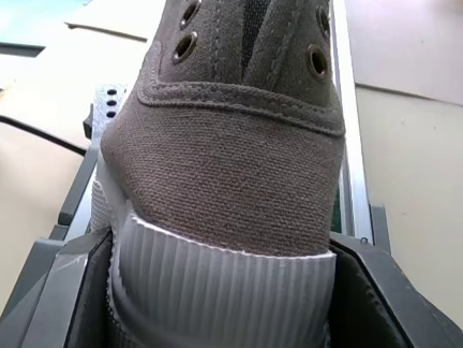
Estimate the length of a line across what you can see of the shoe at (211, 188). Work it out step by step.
Real span: about 5.3 cm
Opposite edges: (97, 180), (333, 198)
Span in the image = sqrt((333 - 97)^2 + (198 - 180)^2) = 237 px
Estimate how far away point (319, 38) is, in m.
0.09
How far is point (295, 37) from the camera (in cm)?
8.1
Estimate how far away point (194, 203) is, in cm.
7.5
